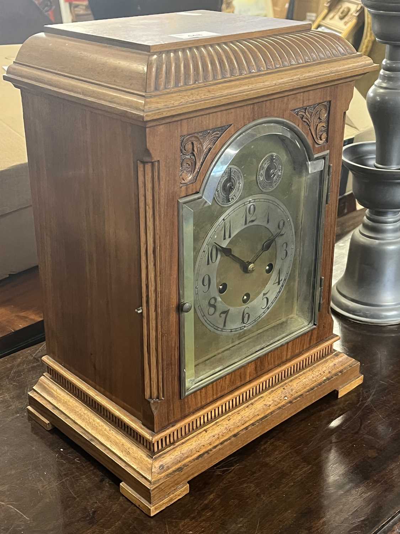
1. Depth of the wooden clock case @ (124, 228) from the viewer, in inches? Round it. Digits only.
35
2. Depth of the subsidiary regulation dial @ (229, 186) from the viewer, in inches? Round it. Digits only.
36
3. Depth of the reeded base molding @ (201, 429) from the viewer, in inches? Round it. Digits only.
38
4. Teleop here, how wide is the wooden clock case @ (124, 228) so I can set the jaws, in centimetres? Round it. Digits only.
26
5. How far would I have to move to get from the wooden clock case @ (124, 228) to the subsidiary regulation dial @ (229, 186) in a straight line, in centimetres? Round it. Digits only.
10
